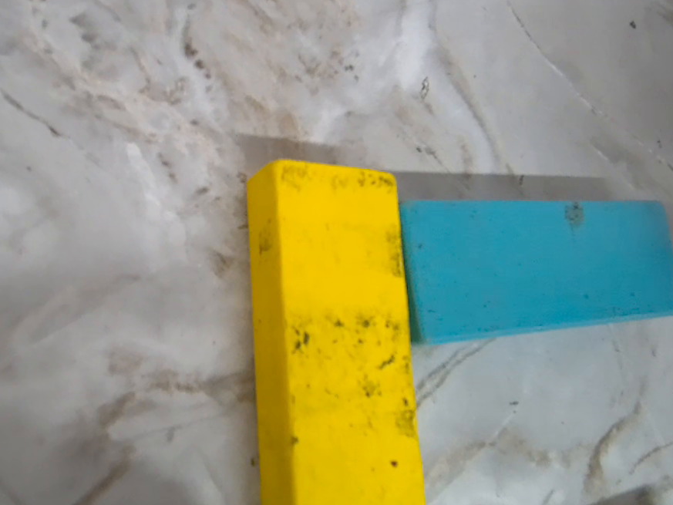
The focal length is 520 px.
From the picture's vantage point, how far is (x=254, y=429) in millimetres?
105

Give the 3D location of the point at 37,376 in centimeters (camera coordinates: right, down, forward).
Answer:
(-5.3, 2.1, 8.3)

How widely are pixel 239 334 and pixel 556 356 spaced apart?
0.093 metres

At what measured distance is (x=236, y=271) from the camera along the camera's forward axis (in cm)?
11.0

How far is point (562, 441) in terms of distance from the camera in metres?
0.155

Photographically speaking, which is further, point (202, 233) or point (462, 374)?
point (462, 374)

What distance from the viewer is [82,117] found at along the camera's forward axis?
3.81 inches

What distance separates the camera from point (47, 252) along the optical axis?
0.288ft

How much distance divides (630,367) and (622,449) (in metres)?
0.022

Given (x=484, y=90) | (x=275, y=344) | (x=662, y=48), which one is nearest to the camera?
(x=275, y=344)

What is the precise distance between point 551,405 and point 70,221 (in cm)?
13.0

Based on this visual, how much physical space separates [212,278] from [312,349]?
0.025 m

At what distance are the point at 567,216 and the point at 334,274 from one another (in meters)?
0.069

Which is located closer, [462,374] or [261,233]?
[261,233]

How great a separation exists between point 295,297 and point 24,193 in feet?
0.181

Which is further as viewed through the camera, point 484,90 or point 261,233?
point 484,90

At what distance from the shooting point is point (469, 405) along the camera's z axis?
0.140 m

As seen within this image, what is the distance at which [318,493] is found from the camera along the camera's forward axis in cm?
9.5

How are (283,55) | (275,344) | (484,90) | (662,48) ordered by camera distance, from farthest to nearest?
1. (662,48)
2. (484,90)
3. (283,55)
4. (275,344)

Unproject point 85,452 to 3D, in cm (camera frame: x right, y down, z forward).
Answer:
(-4.5, 3.4, 8.5)

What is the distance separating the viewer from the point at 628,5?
0.701 ft

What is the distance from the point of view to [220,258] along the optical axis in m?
0.109

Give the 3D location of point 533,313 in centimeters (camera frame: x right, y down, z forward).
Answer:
(4.2, 1.4, 13.5)
